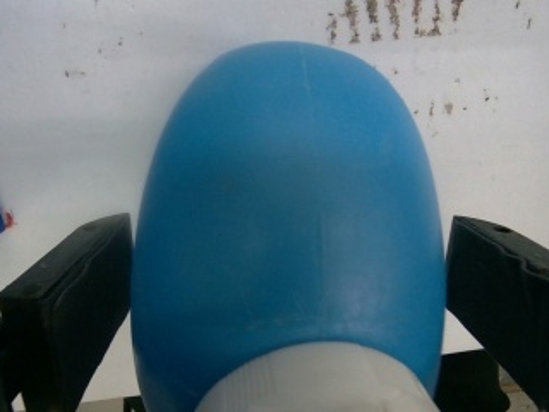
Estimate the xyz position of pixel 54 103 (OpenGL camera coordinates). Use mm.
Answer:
(-115, 53, -186)

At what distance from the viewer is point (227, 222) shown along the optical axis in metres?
0.07

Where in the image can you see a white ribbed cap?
[316,387]

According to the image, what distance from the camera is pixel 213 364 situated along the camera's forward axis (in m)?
0.06

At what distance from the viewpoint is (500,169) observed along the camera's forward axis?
239 mm

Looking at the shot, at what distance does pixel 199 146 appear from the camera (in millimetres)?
73

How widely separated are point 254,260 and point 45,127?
0.590 ft

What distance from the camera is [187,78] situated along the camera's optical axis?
0.19m

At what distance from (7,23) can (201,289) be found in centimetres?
18.8

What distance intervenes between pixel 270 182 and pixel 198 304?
0.082 feet

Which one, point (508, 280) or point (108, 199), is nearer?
point (508, 280)

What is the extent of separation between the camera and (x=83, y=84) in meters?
0.19

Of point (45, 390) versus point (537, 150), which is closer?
point (45, 390)

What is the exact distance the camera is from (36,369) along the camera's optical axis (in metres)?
0.06

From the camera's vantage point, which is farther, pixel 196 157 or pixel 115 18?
pixel 115 18

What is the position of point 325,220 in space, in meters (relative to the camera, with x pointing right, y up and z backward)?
(0.009, -0.003, -0.066)

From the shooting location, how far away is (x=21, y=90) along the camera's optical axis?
182 mm

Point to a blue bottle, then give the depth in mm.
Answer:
(290, 224), 66 mm

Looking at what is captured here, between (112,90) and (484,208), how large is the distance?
23.5cm
